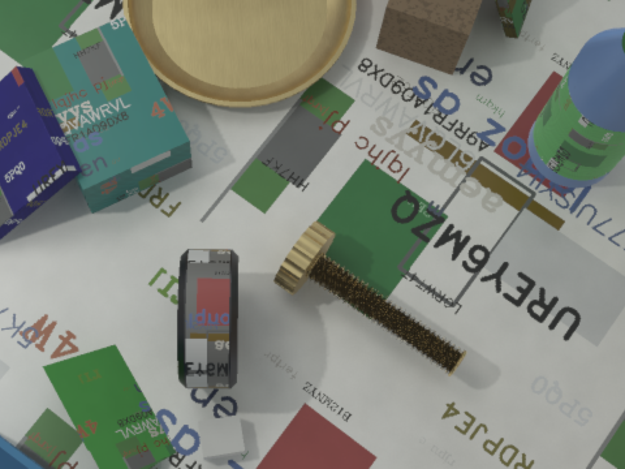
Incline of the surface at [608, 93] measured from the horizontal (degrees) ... 63 deg
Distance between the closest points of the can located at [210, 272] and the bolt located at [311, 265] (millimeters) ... 22 millimetres
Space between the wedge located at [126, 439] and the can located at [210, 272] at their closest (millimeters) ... 31 millimetres
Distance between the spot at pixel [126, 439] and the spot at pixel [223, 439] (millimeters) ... 59 millimetres
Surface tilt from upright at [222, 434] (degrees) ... 90 deg
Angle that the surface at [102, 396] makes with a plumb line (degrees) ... 46 deg
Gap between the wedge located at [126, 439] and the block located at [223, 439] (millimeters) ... 16 millimetres
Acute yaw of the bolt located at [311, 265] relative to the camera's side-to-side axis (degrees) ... 35 deg
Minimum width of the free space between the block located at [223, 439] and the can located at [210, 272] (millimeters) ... 19 millimetres
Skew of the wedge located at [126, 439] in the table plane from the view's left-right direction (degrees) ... 59 deg
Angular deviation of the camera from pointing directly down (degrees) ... 18 deg
